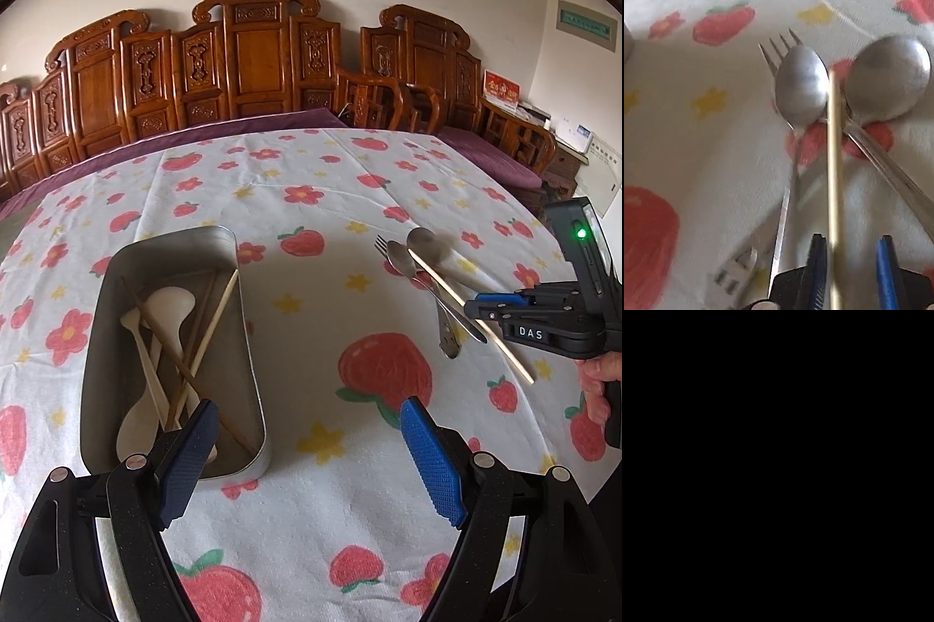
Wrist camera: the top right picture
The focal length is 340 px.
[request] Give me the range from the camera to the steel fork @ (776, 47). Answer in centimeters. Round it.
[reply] Depth: 21cm.
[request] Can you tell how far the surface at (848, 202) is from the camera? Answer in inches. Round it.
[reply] Approximately 6in.
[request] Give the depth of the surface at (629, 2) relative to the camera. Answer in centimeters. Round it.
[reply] It's 32cm away.
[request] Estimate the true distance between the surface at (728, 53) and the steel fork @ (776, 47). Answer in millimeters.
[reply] approx 34mm
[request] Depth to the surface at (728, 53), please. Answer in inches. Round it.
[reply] Somewhere near 9in.
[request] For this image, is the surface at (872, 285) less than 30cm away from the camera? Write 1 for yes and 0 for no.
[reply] 1
